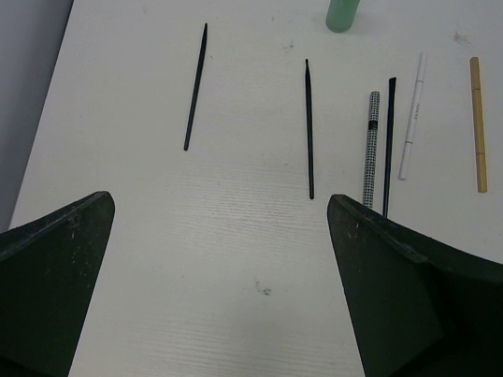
Prompt: What horizontal direction, left or right, takes the checked pencil @ 373,148 to the tan pencil @ 478,124 in this picture?
Response: Right

Prompt: Which horizontal way, in image terms, does the lone black pencil @ 195,87 need to be moved to align with the gripper?
Response: Right

Prompt: In this view, is the white pencil @ 414,115 located to the left of the fingertips?
Response: Nope

Prompt: Is the lone black pencil @ 195,87 down or up from the checked pencil @ 373,148 as it appears in the image?
Response: Up

